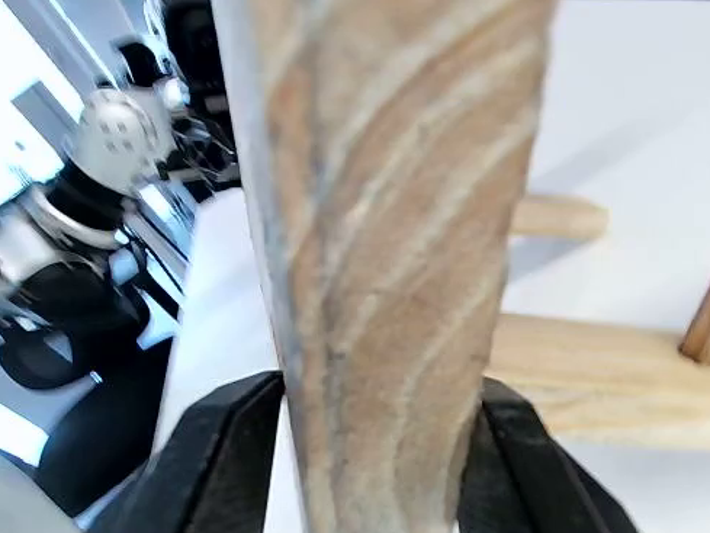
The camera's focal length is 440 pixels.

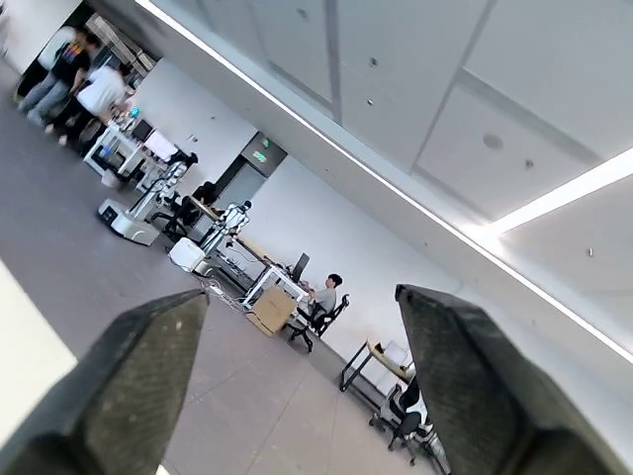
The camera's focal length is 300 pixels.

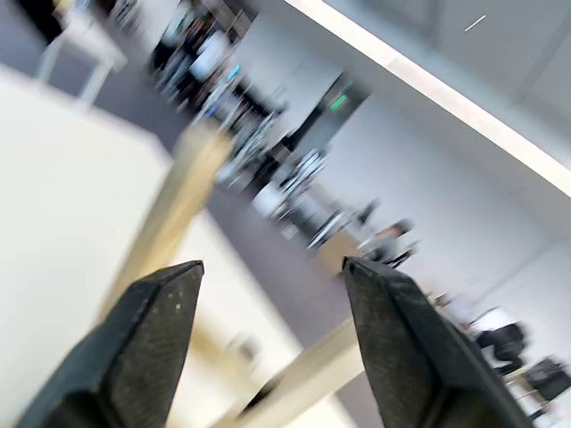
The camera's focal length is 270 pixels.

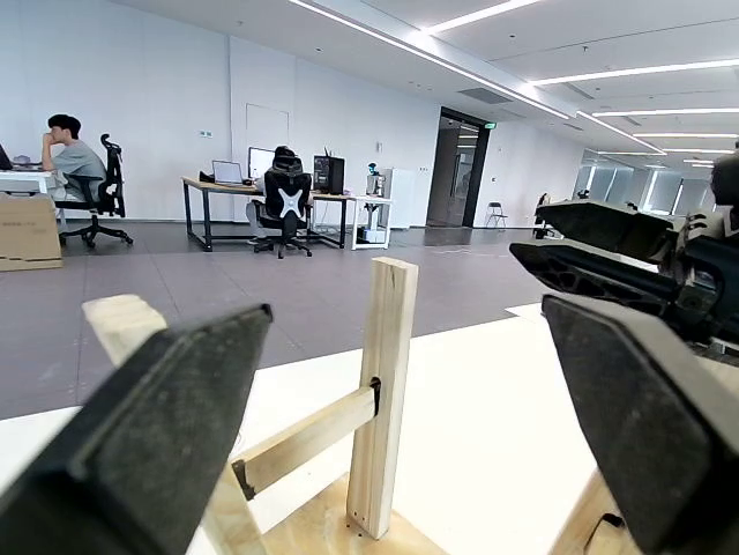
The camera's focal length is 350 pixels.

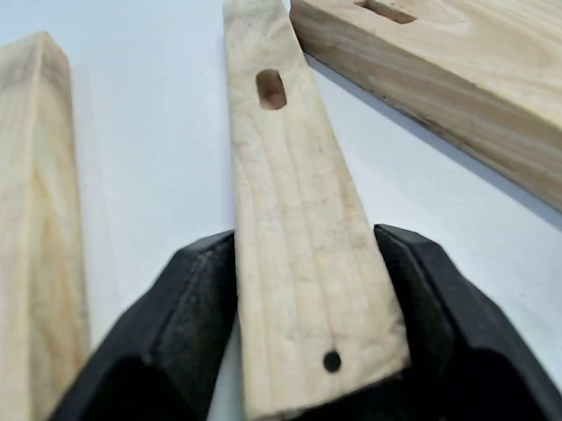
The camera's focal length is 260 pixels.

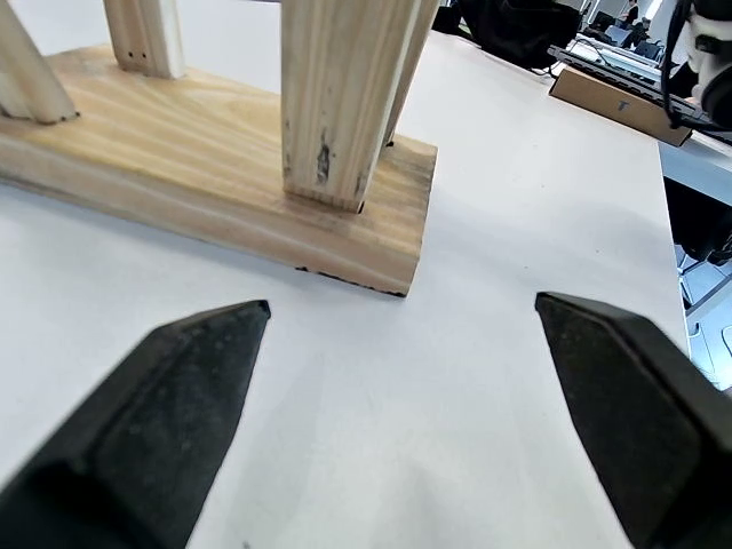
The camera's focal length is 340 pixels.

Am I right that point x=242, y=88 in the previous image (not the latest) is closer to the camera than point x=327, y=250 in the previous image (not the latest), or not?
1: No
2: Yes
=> 1
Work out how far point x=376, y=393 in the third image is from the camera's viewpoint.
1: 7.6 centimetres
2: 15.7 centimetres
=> 1
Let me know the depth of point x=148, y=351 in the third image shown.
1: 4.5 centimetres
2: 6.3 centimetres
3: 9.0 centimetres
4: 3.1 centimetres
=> 2
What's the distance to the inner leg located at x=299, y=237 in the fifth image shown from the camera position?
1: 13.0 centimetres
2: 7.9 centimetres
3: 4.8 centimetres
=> 2
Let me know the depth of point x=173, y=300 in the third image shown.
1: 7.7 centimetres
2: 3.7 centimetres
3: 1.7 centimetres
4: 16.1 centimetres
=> 1
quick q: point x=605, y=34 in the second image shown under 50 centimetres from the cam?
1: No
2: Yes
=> 1
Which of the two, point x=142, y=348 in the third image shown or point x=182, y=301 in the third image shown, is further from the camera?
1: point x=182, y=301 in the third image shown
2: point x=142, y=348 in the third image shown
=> 1
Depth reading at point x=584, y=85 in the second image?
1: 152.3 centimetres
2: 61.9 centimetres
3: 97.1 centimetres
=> 1
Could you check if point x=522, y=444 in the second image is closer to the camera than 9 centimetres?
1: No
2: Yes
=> 2
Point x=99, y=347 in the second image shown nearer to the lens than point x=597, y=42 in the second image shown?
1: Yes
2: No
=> 1
